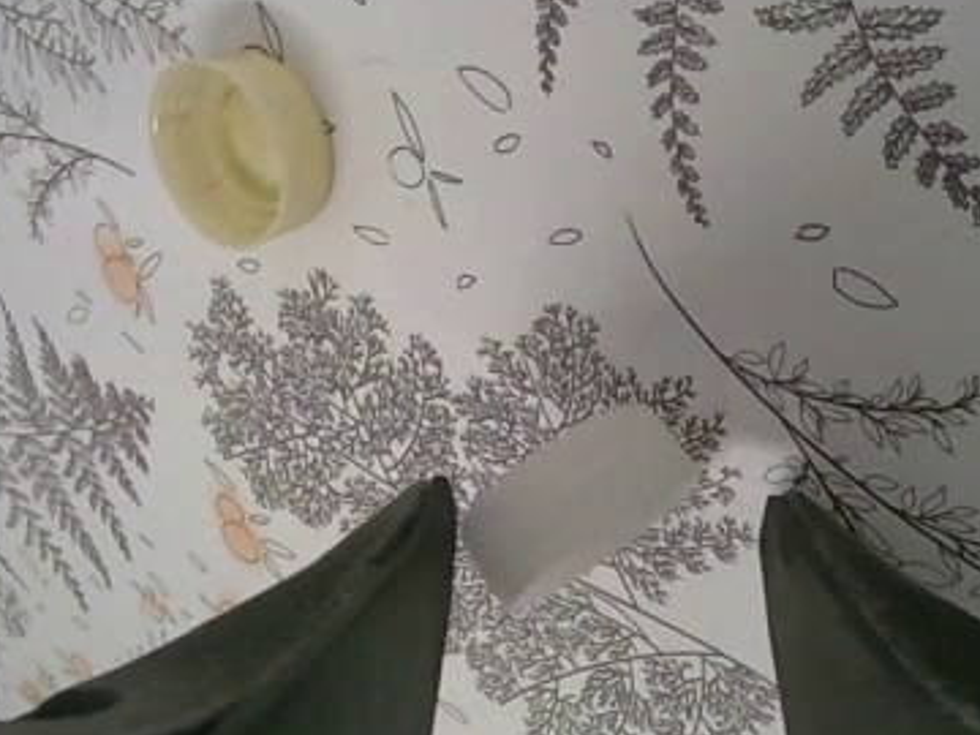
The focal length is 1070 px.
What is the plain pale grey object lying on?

It is lying on the white surface printed with plant drawings.

Which side would I find the pale yellow cap seen at (240,151) on relative to my fingers, left or right?

Left

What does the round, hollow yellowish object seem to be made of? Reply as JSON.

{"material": "plastic"}

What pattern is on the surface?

It has dark line drawings of leafy sprigs and ferns on white, with a few peach-coloured berries.

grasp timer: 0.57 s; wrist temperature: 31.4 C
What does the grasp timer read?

0.57 s

Please report the left/right offset of the white cap seen at (570,504) from the gripper. Give it in centimeters.

Left: 0.5 cm

How far ahead, along the approach direction, is the pale yellow cap seen at (240,151) from the gripper fingers, in centimeters?

6.3 cm

